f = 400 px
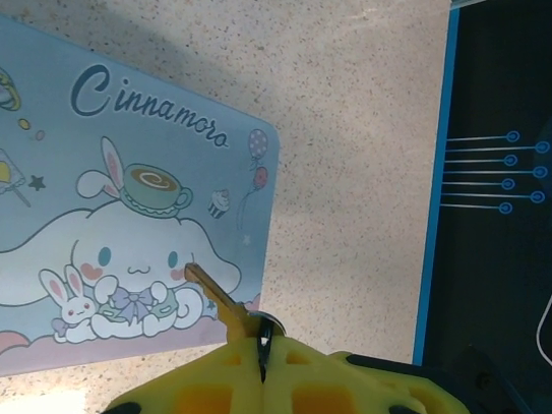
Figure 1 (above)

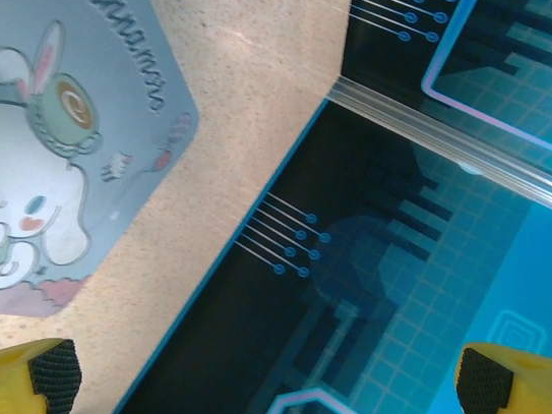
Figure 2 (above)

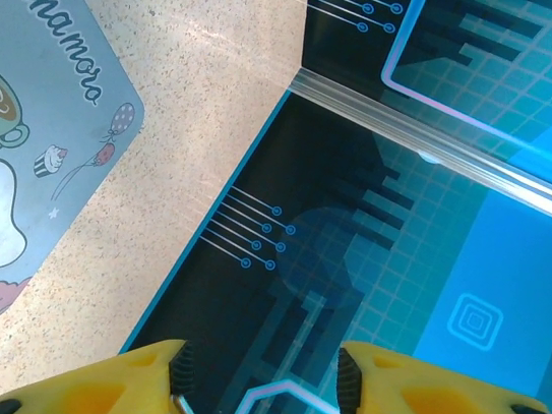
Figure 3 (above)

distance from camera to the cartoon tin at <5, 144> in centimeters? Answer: I'd say 13.5 centimetres.
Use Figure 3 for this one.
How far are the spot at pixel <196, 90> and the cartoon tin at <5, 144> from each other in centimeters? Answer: Somewhere around 29.5 centimetres.
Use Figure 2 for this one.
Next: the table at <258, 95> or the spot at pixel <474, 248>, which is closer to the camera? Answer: It looks like the table at <258, 95> is nearer.
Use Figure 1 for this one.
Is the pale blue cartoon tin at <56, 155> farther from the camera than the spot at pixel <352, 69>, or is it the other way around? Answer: The spot at pixel <352, 69>.
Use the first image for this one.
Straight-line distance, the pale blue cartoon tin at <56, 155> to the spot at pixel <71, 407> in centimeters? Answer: 16.6 centimetres
